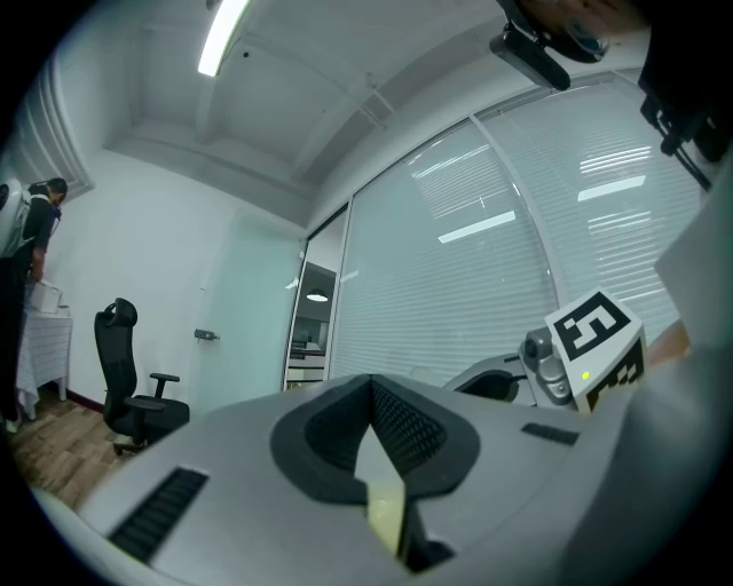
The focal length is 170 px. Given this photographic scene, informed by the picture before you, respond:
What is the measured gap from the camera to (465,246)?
58.1 cm

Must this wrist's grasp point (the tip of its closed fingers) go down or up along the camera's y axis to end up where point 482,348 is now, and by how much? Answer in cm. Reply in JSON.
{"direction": "down", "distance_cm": 12.2}

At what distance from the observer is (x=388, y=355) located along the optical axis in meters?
0.704

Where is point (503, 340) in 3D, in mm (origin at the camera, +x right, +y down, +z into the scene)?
(399, 144, 422)

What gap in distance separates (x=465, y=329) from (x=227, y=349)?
1.777 meters

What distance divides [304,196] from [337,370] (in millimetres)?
2205

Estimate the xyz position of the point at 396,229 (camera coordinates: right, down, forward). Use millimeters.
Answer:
(155, -327, 873)

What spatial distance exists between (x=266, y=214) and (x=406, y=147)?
156.6 cm

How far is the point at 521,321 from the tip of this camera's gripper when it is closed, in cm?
52.3

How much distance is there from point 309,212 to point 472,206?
2.063 meters

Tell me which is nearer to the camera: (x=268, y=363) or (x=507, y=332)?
(x=507, y=332)

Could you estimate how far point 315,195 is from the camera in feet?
7.247

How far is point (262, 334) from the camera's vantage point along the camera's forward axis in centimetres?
149.8

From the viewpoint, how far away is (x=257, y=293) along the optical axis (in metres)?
1.522

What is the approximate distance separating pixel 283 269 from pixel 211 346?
1.023 meters

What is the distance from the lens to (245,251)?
1494mm

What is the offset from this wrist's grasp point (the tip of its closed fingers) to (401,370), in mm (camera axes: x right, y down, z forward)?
(126, 258, 530)

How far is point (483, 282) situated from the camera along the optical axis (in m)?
0.508

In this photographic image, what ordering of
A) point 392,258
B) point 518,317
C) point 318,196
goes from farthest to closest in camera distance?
point 318,196, point 392,258, point 518,317

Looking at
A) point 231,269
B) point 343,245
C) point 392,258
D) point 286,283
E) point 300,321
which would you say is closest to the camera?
point 392,258

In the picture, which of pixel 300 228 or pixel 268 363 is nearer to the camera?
pixel 268 363

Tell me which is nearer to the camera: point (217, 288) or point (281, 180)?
point (217, 288)

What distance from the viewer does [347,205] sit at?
142.7 centimetres

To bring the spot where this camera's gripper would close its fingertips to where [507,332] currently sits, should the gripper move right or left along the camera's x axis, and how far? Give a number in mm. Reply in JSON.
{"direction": "right", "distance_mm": 404}

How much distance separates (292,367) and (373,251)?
1868 millimetres

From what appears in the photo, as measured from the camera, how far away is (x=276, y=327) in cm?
160.1

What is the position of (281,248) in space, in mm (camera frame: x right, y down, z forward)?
(-944, -468, 1751)
